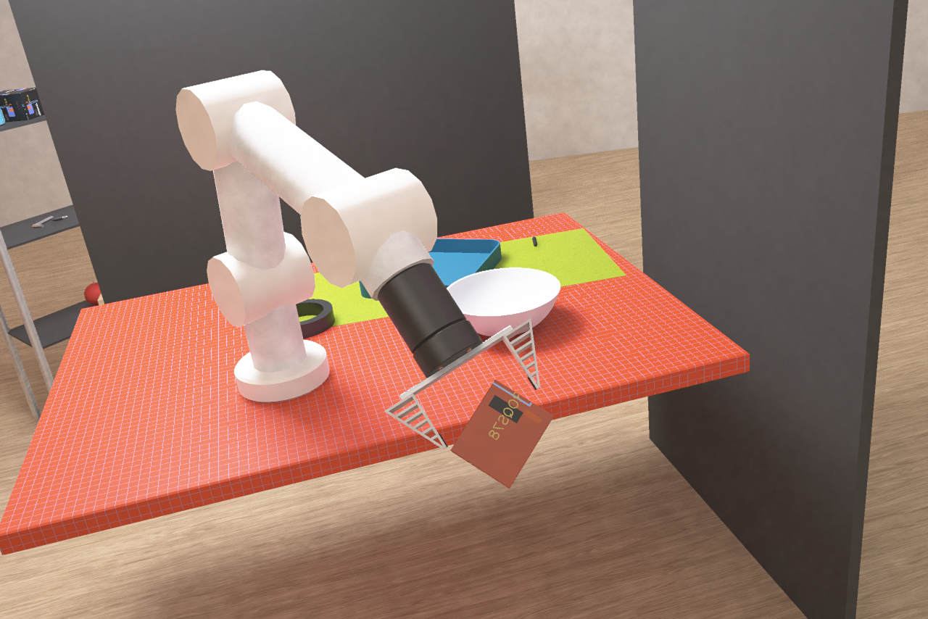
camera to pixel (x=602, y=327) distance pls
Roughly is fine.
I'd say 4 ft.
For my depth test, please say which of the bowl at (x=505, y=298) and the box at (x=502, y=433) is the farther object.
The bowl is farther.
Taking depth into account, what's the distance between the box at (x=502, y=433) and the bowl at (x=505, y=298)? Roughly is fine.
Estimated: 2 ft.
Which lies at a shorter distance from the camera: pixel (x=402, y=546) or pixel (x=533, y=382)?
Pixel (x=533, y=382), I think.
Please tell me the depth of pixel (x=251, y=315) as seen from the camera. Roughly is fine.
That's 4 ft.
